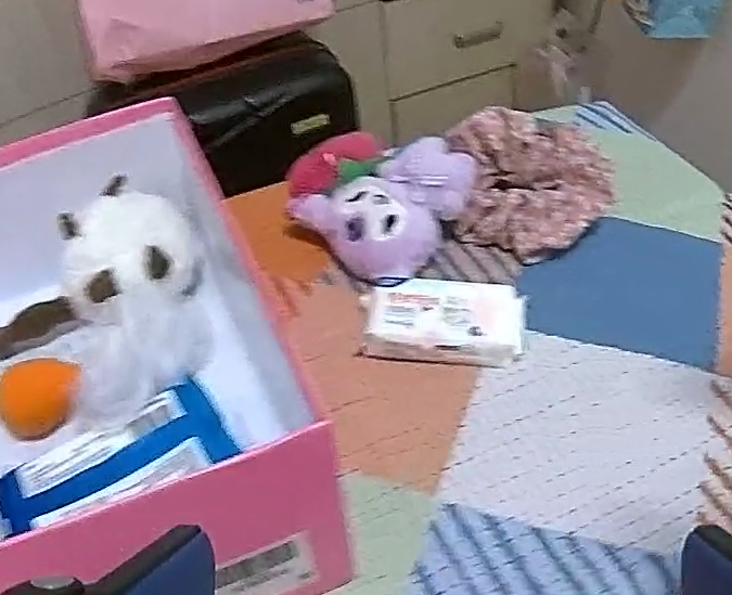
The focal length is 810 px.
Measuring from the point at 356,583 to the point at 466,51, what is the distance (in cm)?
116.6

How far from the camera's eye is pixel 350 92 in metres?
1.03

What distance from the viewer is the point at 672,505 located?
343mm

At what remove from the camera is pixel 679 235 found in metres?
0.49

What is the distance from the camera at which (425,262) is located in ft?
1.61

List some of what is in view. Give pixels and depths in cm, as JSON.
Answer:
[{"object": "pink box", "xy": [278, 501], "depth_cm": 27.5}, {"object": "pink scrunchie", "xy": [527, 181], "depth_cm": 48.4}, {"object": "black suitcase", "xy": [278, 111], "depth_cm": 99.1}, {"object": "patchwork-covered table", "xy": [594, 437], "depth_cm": 38.0}, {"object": "white plush", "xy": [133, 269], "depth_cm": 43.3}, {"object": "purple plush", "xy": [386, 214], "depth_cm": 47.1}]

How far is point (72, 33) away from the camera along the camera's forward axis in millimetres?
1022

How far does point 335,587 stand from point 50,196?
28.9cm

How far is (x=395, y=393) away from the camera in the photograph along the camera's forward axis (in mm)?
416

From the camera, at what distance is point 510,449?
0.38m

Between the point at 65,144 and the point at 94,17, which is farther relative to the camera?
the point at 94,17

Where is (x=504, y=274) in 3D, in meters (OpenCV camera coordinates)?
(0.082, -0.014, 0.477)

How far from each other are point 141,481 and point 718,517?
26.6 centimetres

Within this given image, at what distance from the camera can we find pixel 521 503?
0.36 meters

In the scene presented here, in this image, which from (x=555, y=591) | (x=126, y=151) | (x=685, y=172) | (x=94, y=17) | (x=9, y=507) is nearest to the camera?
(x=555, y=591)

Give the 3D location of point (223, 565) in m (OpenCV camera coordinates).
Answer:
(-0.054, 0.098, 0.285)

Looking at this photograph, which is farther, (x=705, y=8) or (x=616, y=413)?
(x=705, y=8)

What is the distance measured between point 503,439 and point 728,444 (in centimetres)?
11.3
